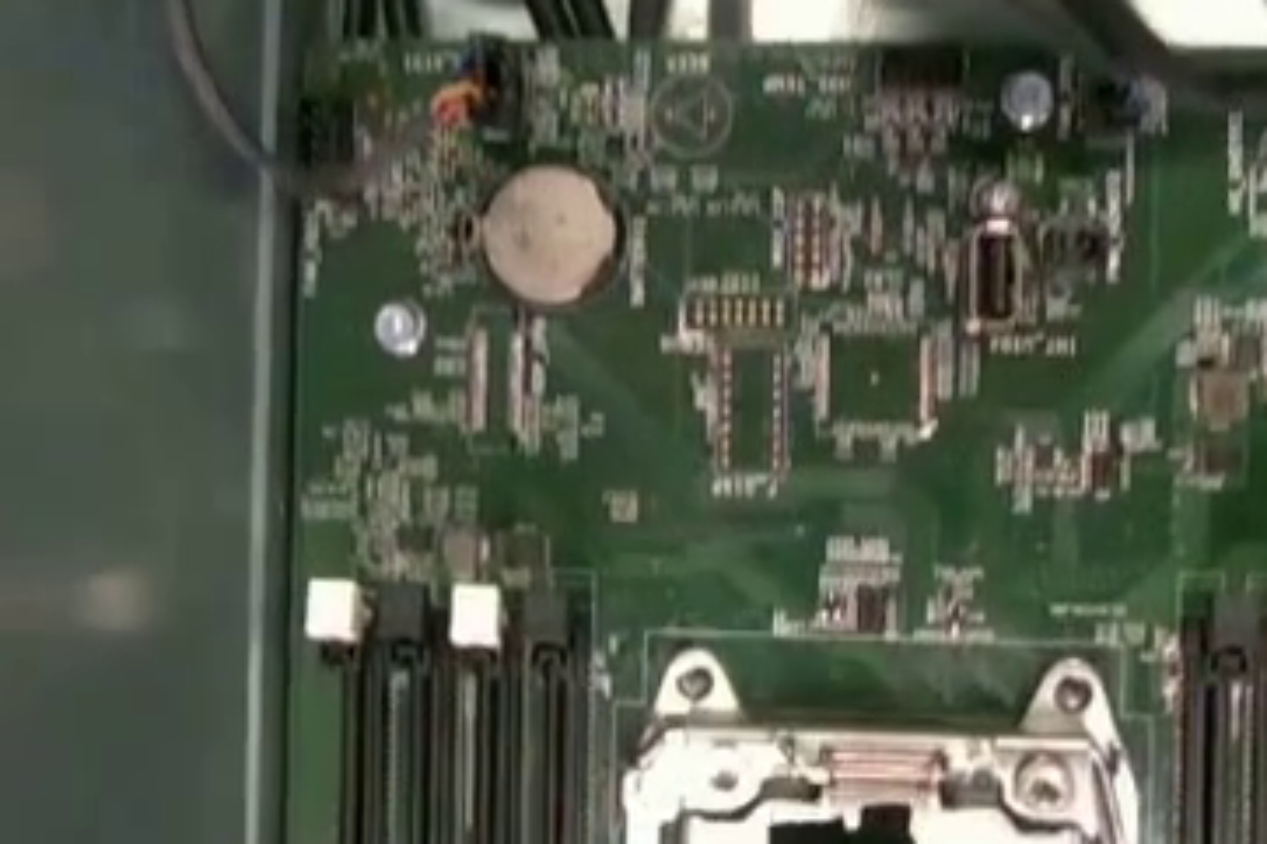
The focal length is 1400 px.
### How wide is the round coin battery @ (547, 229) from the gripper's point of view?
Side to side, the width of the round coin battery @ (547, 229) is about 21 mm.

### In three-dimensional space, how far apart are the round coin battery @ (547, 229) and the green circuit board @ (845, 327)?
Straight-line distance, the round coin battery @ (547, 229) to the green circuit board @ (845, 327): 46 mm.

